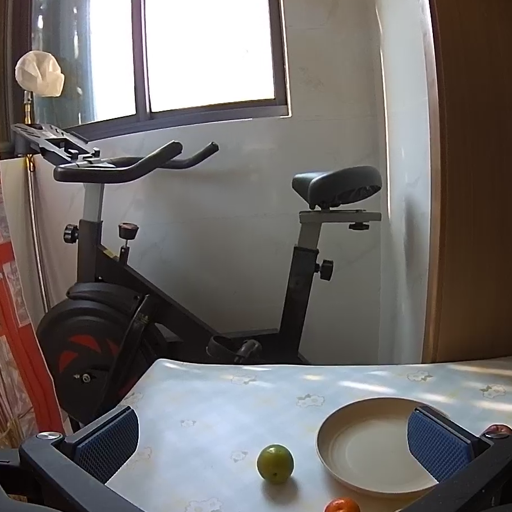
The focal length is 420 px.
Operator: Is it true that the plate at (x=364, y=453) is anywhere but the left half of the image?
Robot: yes
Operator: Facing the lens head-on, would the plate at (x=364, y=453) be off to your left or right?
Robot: left
